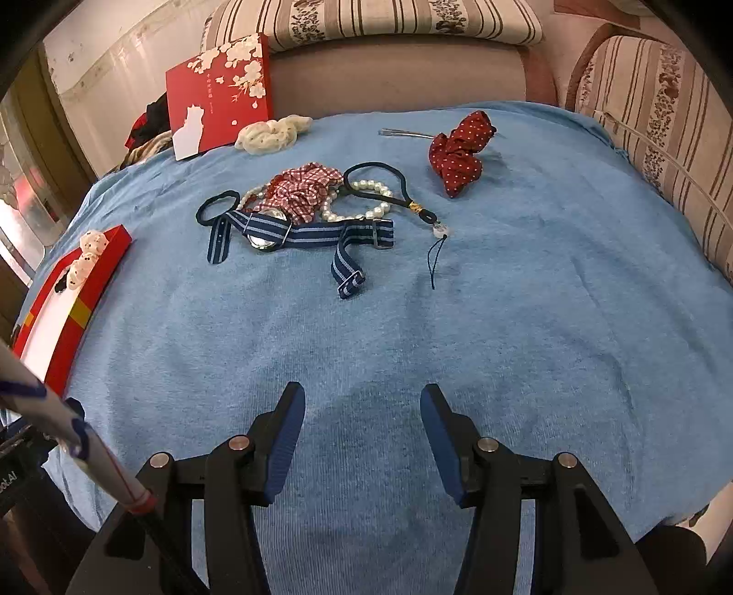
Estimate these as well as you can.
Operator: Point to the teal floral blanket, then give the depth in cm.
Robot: This photo doesn't show any teal floral blanket.
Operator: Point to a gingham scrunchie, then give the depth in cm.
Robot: 307,185, 22.4 centimetres
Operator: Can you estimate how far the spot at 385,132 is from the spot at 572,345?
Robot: Just about 35.3 centimetres.
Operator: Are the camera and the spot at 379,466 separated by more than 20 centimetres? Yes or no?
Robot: No.
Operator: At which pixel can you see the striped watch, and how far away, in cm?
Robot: 274,233, 21.6 centimetres
